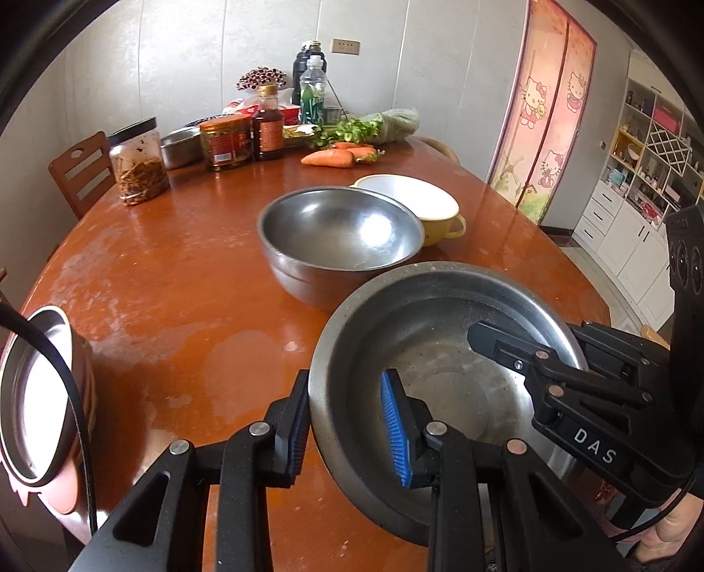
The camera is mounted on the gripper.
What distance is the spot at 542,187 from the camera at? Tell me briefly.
It's 1.603 m away.
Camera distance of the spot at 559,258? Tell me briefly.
I'd estimate 0.318 m.
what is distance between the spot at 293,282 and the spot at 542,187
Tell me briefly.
Straight line: 2.348 m.
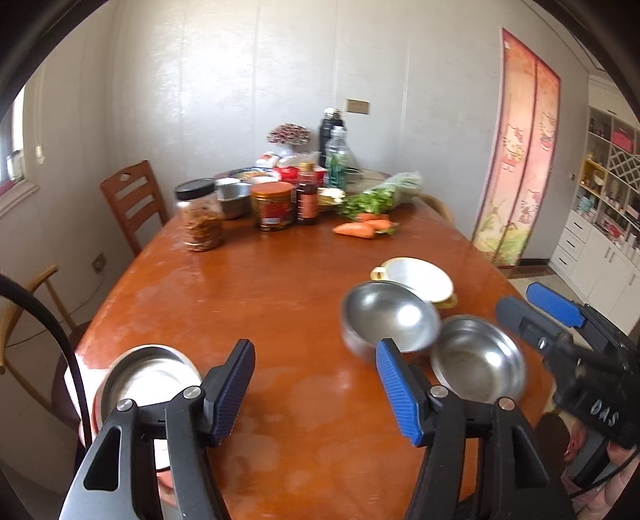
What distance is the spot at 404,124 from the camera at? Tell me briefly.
It's 1.100 m away.
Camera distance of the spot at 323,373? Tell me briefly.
I'd estimate 0.271 m.
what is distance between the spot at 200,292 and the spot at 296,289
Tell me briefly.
Straight line: 0.163 m.
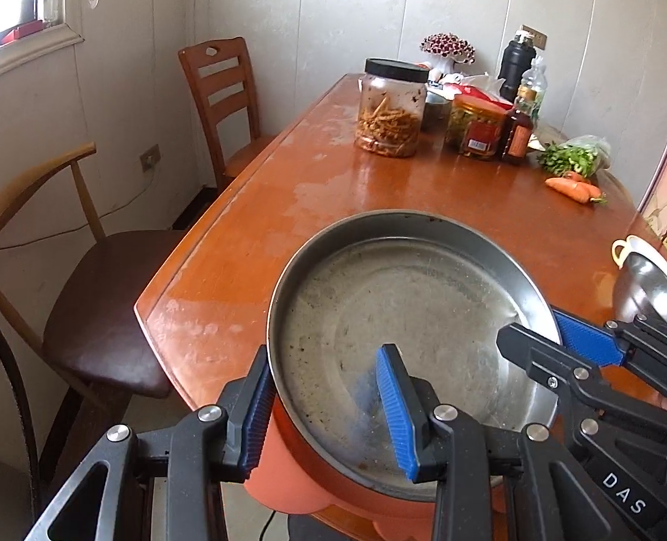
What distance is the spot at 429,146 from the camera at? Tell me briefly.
It's 0.491 m away.
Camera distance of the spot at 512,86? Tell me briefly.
I'd estimate 0.643 m.
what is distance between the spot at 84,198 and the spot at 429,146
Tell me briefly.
Straight line: 0.816 m.
